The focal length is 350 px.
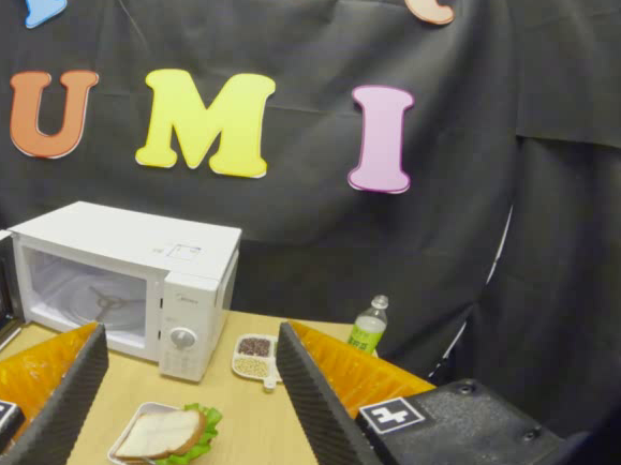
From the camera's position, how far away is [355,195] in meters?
0.905

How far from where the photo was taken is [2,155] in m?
0.725

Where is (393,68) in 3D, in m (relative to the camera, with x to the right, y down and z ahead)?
(0.262, -0.477, 0.819)

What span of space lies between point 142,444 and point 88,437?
0.318 ft

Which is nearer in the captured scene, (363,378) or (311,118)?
(363,378)

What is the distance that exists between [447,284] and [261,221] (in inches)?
24.33

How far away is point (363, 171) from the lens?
88.7 cm

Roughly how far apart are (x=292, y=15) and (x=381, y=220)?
67.0 centimetres

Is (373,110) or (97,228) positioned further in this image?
(373,110)

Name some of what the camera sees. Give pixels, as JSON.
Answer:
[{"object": "sandwich tray", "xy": [120, 458]}, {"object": "microwave", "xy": [129, 284]}]

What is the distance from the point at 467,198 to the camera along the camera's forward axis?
92.4 centimetres

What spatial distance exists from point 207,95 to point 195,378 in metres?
0.769

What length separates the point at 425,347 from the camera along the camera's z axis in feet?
3.527

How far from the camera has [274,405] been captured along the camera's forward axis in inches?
21.68

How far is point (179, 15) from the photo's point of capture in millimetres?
718

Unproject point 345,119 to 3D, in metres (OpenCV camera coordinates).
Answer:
(0.107, -0.322, 0.851)

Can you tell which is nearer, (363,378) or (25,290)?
(363,378)

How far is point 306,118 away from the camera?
2.771 feet
